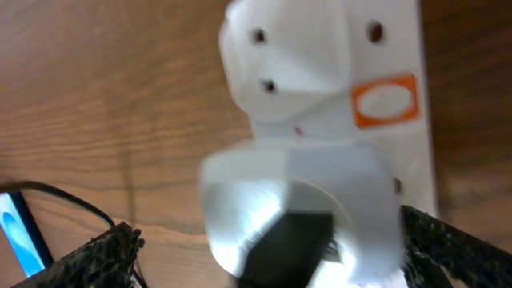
In the pointing direction, the distance still to close between the jaws and the phone is 0.153 m.
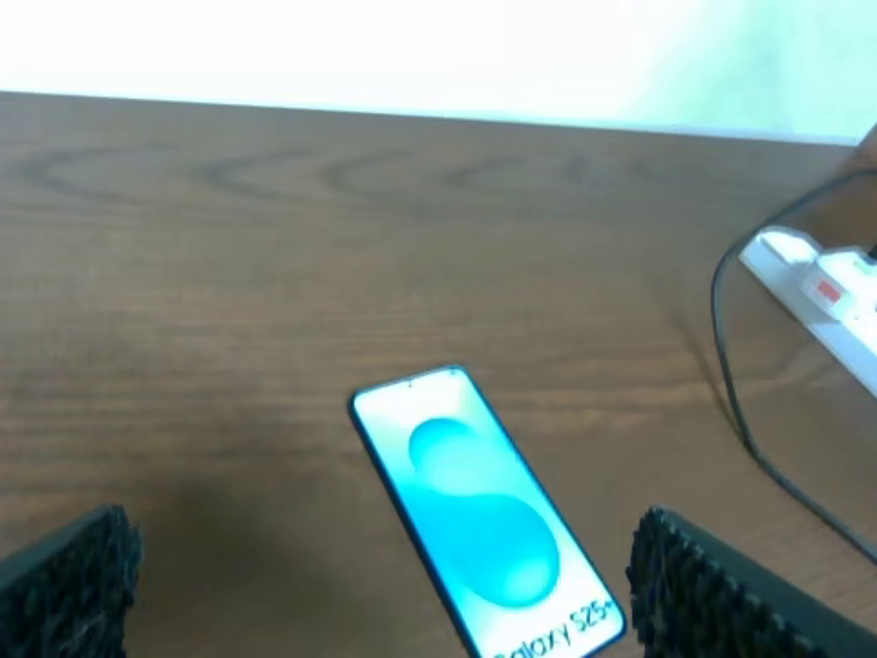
In the pointing direction, the distance still to close between the jaws and the phone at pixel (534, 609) is 0.109 m.
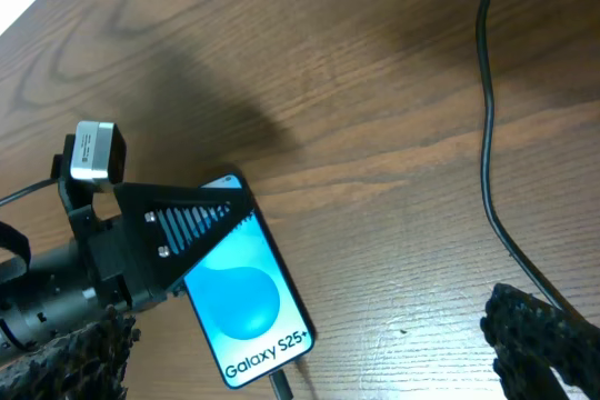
In the pointing direction, the distance still to close between the jaws and the phone is 0.161 m.
